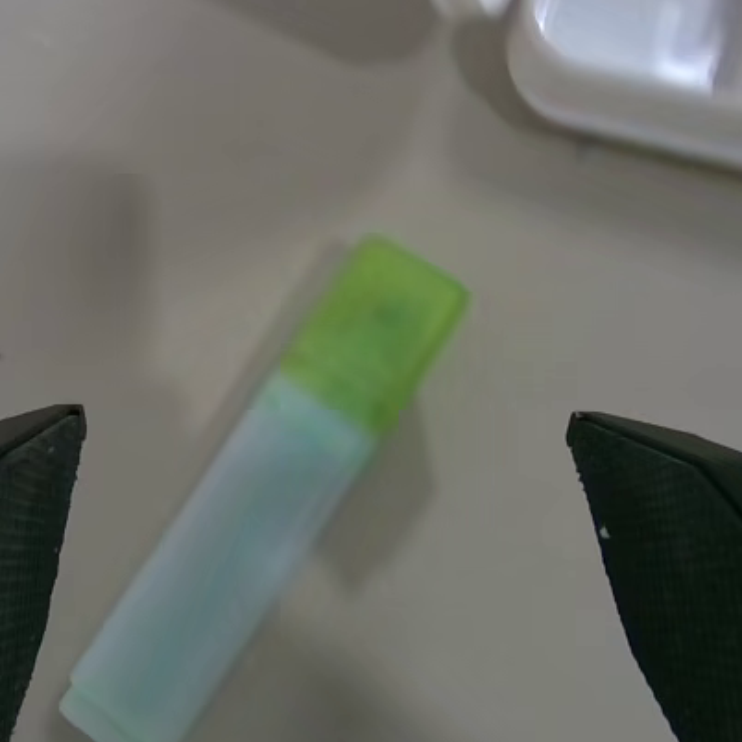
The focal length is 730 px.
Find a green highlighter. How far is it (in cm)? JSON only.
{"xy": [272, 501], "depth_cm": 14.0}
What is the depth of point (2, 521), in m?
0.074
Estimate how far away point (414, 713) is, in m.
0.127
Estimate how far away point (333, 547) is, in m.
0.140
